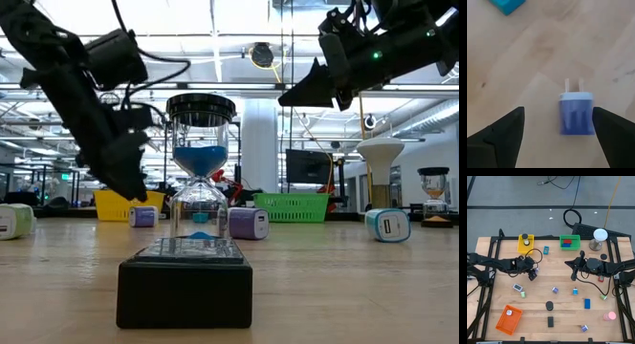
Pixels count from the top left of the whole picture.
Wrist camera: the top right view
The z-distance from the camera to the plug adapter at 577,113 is 11.7cm.
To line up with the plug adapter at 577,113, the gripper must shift right.
